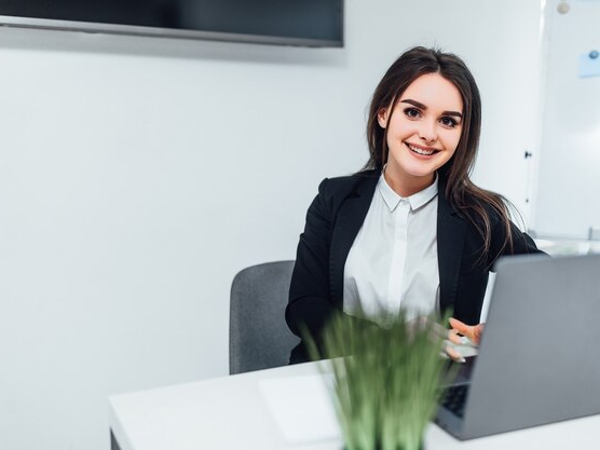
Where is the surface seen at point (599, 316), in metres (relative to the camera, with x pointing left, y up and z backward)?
(-0.37, -0.11, -0.74)

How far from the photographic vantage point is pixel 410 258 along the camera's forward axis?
139 centimetres

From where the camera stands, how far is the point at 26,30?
5.41ft

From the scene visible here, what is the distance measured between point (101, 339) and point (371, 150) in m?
0.99

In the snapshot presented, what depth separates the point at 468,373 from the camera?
96cm

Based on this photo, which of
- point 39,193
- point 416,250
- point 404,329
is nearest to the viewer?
point 404,329

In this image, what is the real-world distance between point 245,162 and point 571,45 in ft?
4.80

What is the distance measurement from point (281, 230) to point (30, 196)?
2.60 ft

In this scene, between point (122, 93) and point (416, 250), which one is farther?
point (122, 93)

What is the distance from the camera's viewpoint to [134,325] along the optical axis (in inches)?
74.0

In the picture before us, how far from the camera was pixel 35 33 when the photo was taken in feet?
5.45

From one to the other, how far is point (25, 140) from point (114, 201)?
0.95 feet

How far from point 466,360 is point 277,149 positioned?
1184 mm

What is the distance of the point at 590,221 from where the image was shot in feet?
8.09

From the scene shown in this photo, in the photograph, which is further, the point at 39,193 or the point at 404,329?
the point at 39,193

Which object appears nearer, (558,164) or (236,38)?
(236,38)

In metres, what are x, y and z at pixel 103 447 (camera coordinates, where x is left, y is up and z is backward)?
(0.60, -0.67, -1.85)

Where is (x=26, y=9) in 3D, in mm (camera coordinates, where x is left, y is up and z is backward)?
(706, 557, -1583)

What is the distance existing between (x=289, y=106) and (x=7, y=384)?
120cm

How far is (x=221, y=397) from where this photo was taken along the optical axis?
930mm

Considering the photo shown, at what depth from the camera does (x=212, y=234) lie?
6.44ft

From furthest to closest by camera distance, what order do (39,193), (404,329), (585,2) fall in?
(585,2) > (39,193) > (404,329)

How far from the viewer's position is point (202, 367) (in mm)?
1993
